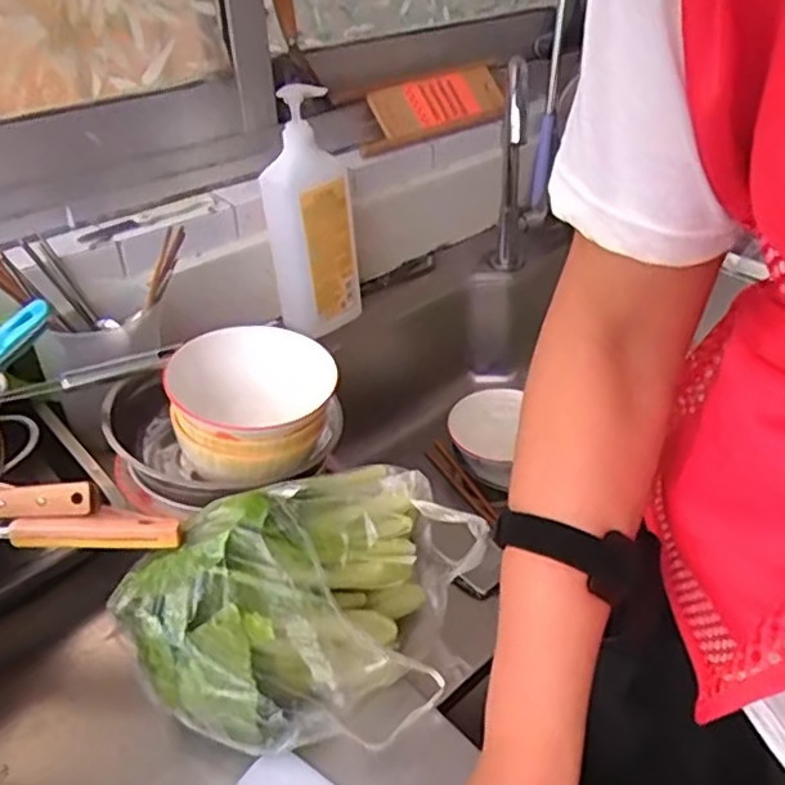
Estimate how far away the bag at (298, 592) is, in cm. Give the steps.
Endpoints: (107, 604), (447, 604)
True size ≈ 25.3 cm
Apparent size = 447 − 107 = 340 px
Focal length ≈ 740 px
Distance from the camera = focal length × true size / apparent size = 740 × 25.3 / 340 = 55.1 cm
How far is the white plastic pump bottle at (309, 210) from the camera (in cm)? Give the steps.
Endpoints: (287, 85), (328, 333)
True size ≈ 31.0 cm
Apparent size = √((328 − 287)² + (333 − 85)²) = 251 px
Distance from the camera = focal length × true size / apparent size = 740 × 31.0 / 251 = 91.4 cm
